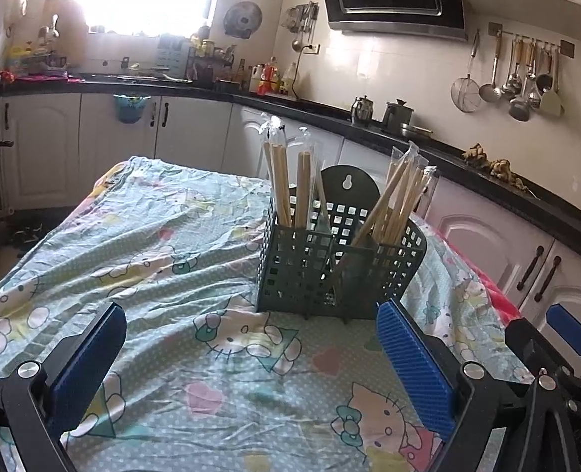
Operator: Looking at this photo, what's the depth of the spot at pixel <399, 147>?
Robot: 87 centimeters
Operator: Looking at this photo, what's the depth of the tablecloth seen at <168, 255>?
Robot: 37 centimeters
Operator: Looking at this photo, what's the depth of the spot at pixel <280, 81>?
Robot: 188 centimeters
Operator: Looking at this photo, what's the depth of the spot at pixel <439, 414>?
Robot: 7 centimeters
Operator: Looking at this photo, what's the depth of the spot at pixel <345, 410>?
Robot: 24 centimeters
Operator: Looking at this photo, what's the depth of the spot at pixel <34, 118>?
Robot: 96 centimeters
